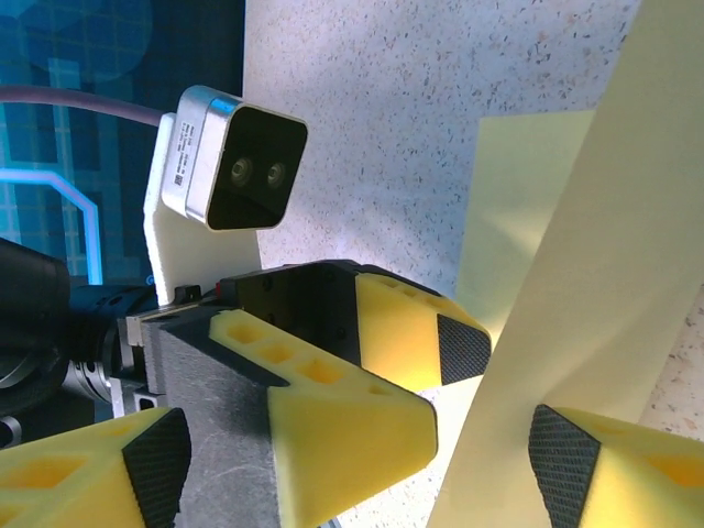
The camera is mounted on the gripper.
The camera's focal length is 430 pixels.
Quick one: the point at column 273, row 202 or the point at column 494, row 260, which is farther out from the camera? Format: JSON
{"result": "point at column 494, row 260"}

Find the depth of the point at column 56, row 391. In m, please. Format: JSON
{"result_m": 0.208}

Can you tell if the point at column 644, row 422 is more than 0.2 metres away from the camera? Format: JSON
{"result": false}

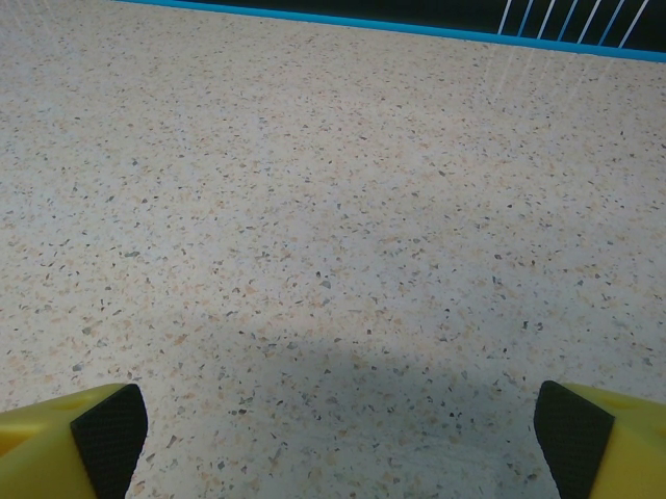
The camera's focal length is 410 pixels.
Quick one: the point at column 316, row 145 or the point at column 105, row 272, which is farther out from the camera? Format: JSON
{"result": "point at column 316, row 145"}

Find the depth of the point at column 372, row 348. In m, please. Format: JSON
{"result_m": 0.179}

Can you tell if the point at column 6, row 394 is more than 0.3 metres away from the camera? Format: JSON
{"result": false}

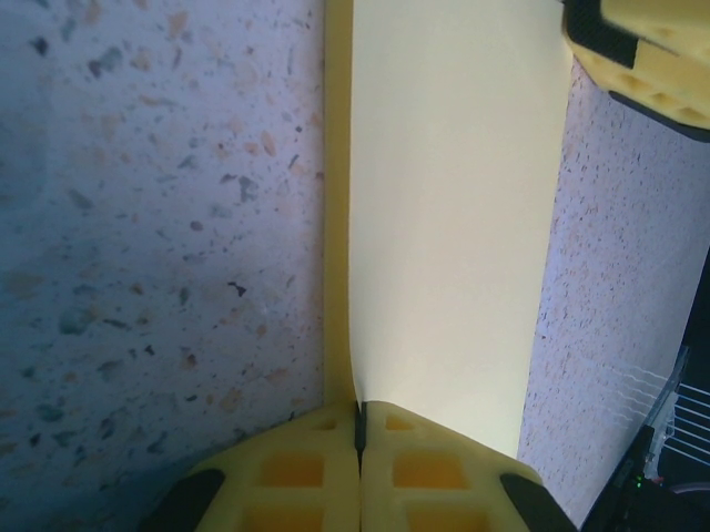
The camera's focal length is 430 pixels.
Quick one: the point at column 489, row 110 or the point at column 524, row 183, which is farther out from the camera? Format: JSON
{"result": "point at column 524, row 183"}

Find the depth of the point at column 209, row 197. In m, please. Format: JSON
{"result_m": 0.060}

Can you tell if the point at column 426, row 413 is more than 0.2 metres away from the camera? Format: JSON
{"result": false}

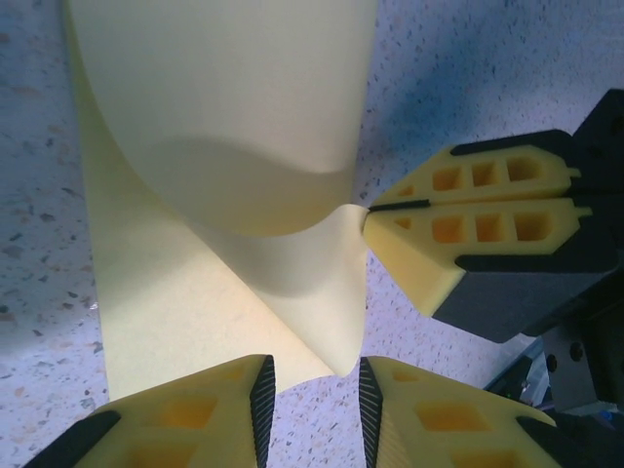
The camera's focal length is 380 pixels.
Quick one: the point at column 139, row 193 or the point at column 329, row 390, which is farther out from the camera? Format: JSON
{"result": "point at column 329, row 390"}

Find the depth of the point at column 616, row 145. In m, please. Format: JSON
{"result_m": 0.122}

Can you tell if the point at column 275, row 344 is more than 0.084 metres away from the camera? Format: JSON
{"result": true}

